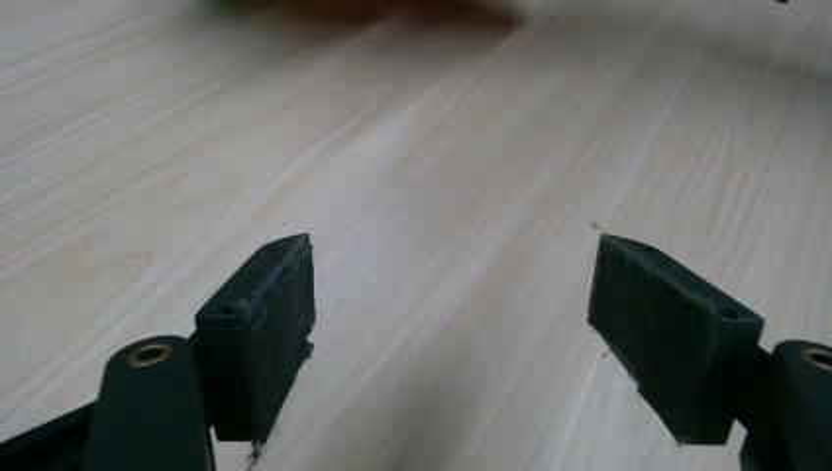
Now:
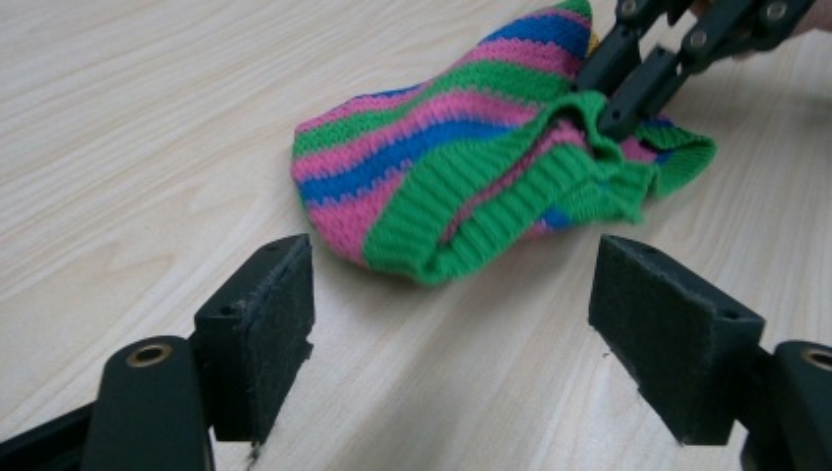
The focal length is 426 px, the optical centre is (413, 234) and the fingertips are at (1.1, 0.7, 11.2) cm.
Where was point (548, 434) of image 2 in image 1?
[560, 448]
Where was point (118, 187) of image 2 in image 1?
[94, 176]
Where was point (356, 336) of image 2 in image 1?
[351, 341]
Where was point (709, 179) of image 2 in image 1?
[732, 168]
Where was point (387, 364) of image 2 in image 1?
[385, 371]
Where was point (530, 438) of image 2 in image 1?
[541, 454]
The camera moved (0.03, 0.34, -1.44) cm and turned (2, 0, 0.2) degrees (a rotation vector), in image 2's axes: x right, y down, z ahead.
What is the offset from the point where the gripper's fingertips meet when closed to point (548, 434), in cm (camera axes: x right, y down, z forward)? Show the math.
Match in image 1: (560, 448)
Lens distortion: small
Without the rotation = (560, 448) rotated by (-2, 0, -0.2) degrees = (563, 466)
Parallax in y = 466 − 434 = 32 px
Pixels from centre = 466 − 234 = 232 px
Depth = (focal length × move down − pixels from centre × move ahead) / parallax = (426 × 0.34 − 232 × (-1.44)) / 32 = (144.84 − (-334.08)) / 32 = 478.92 / 32 = 15.0 cm
Right of the camera = (x − centre x) × depth / focal length = (548 − 413) × 15.0 / 426 = 4.8 cm
Down from the camera = (y − centre y) × depth / focal length = (434 − 234) × 15.0 / 426 = 7.0 cm
Offset = (right, down, depth) − fingertips = (4.8, 7.0, 15.0) − (1.1, 0.7, 11.2) = (3.7, 6.3, 3.8) cm
If I closed now, would that point be between the fingertips? no
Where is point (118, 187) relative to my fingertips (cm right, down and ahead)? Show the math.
Match in image 1: (94, 176)
Lens distortion: small
Without the rotation = (94, 176) rotated by (-2, 0, -0.2) degrees = (95, 192)
Parallax in x = 95 − 118 = -23 px
Pixels from centre = 95 − 413 = -318 px
Depth = (focal length × move right − pixels from centre × move ahead) / parallax = (426 × 0.03 − (-318) × (-1.44)) / (-23) = (12.78 − 457.92) / (-23) = -445.14 / (-23) = 19.4 cm
Right of the camera ≈ -13.6 cm
Down from the camera ≈ -2.2 cm
Offset = (right, down, depth) − fingertips = (-13.6, -2.2, 19.4) − (1.1, 0.7, 11.2) = (-14.7, -2.9, 8.2) cm
If I closed now, would that point be between the fingertips? no
